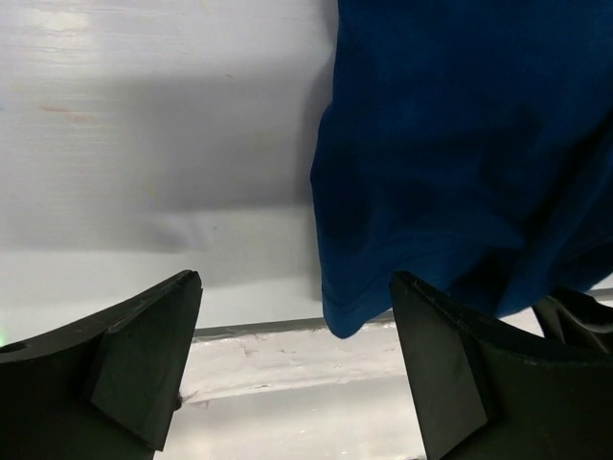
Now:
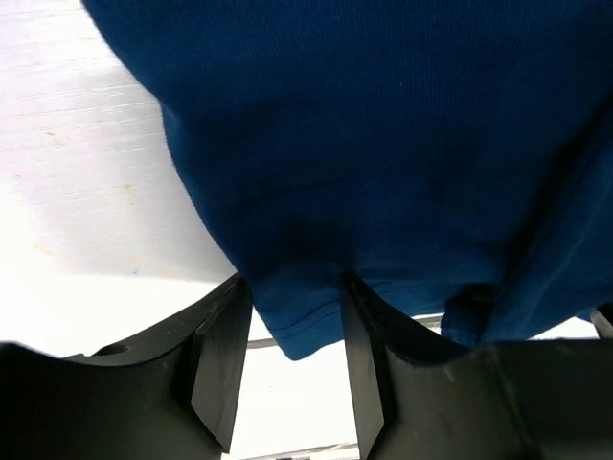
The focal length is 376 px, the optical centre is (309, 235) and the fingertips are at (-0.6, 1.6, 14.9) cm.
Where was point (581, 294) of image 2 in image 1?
[561, 269]
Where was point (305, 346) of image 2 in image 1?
[352, 322]
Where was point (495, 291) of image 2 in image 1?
[511, 260]
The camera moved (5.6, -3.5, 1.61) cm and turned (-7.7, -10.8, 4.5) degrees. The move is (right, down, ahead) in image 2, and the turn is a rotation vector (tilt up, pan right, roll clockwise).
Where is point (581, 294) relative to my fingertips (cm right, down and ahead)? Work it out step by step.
Same point in image 1: (561, 269)
Lens distortion: small
Without the rotation = (561, 269) rotated by (7.7, 10.8, -4.5) degrees = (680, 193)
Shift in y = 193 - 294 = -101 px
Pixels from centre = 193 - 235 = -42 px
Depth = (focal length * move down - pixels from centre * move ahead) / shift = (376 * (-3.5) - (-42) * 1.61) / (-101) = (-1316 - (-67.62)) / (-101) = -1248.38 / (-101) = 12.4 cm
Right of the camera = (x - centre x) * depth / focal length = (581 - 309) * 12.4 / 376 = 9.0 cm
Down from the camera = (y - centre y) * depth / focal length = (294 - 235) * 12.4 / 376 = 1.9 cm
From the fingertips = (right, down, depth) - fingertips = (9.0, 1.9, 12.4) - (-0.6, 1.6, 14.9) = (9.6, 0.3, -2.5) cm
Between the fingers? no
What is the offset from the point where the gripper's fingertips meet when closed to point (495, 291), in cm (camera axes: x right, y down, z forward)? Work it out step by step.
Same point in image 1: (511, 260)
Lens distortion: small
Without the rotation = (511, 260) rotated by (7.7, 10.8, -4.5) degrees = (614, 188)
Shift in x = 614 - 495 = 119 px
Pixels from centre = 614 - 309 = 305 px
Depth = (focal length * move right - pixels from centre * move ahead) / shift = (376 * 5.6 - 305 * 1.61) / 119 = (2105.6 - 491.05) / 119 = 1614.55 / 119 = 13.6 cm
Right of the camera = (x - centre x) * depth / focal length = (495 - 309) * 13.6 / 376 = 6.7 cm
Down from the camera = (y - centre y) * depth / focal length = (291 - 235) * 13.6 / 376 = 2.0 cm
From the fingertips = (right, down, depth) - fingertips = (6.7, 2.0, 13.6) - (-0.6, 1.6, 14.9) = (7.3, 0.4, -1.3) cm
Between the fingers? no
